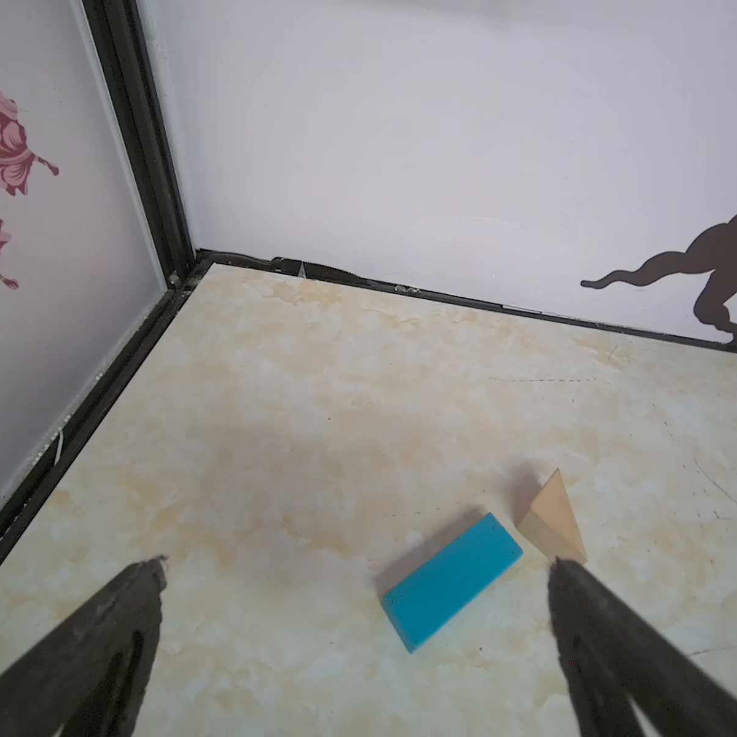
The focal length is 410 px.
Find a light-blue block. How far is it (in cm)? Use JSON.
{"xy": [426, 600], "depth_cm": 23.7}
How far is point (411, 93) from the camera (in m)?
0.357
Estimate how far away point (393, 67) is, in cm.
34.8
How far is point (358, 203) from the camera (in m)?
0.428
